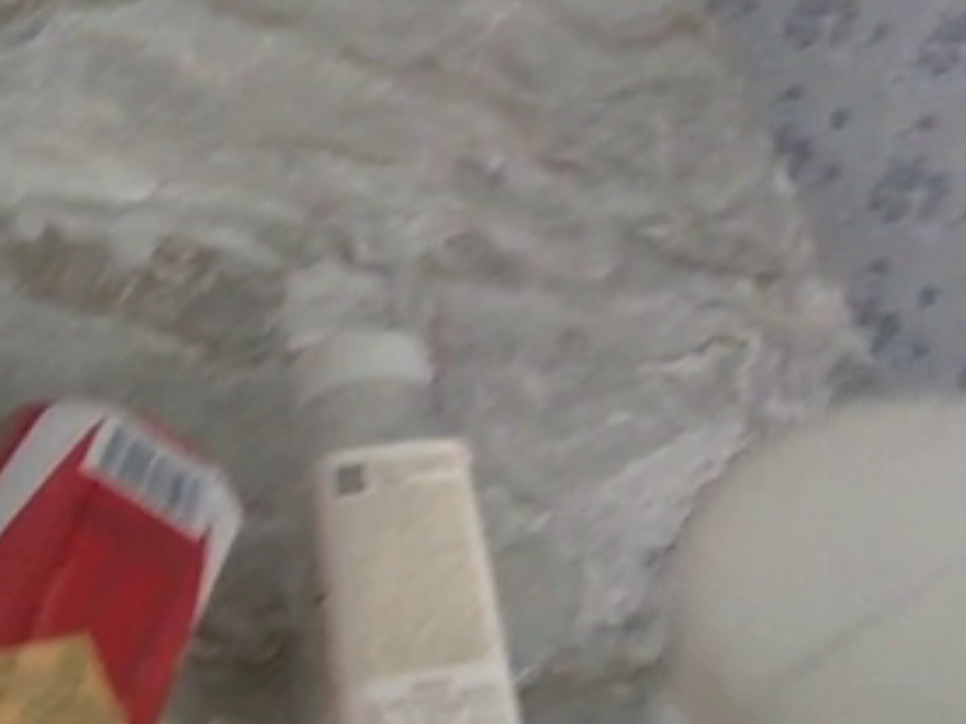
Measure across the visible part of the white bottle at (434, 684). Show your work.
Physical size ≈ 4.7 cm
Edges: (329, 702), (509, 672)
Apparent size = √((509 - 329)² + (702 - 672)²) = 182 px
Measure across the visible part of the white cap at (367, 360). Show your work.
Physical size ≈ 3.8 cm
Edges: (299, 369), (424, 353)
Apparent size = √((424 - 299)² + (369 - 353)²) = 126 px
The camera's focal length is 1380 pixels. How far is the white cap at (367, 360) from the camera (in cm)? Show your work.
Depth = focal length · physical size / apparent size = 1380 · 3.8 / 126 = 41.6 cm
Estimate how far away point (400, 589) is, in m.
0.360
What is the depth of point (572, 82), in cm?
64.9
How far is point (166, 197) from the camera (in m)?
0.450
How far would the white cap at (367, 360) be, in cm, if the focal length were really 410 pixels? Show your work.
Depth = focal length · physical size / apparent size = 410 · 3.8 / 126 = 12.4 cm
